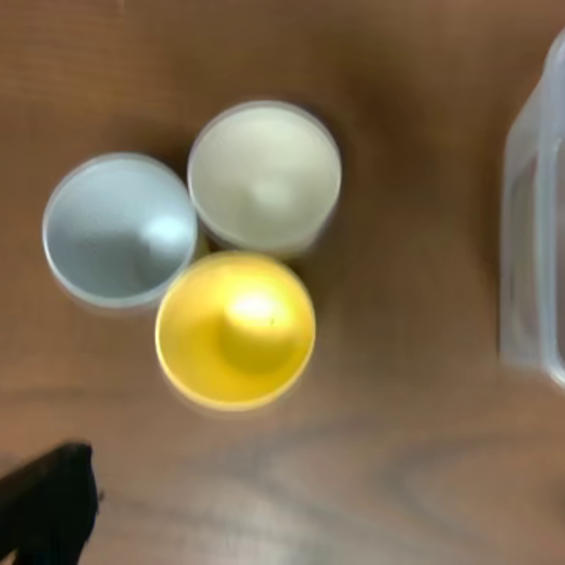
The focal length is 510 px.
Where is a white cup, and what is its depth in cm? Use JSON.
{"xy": [264, 157], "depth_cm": 27.6}
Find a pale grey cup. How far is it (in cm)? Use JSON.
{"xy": [121, 226], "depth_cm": 30.5}
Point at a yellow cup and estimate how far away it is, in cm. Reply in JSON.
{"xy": [236, 314], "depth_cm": 29.7}
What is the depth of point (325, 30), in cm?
35.1
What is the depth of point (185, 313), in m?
0.260
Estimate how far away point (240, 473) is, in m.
0.319
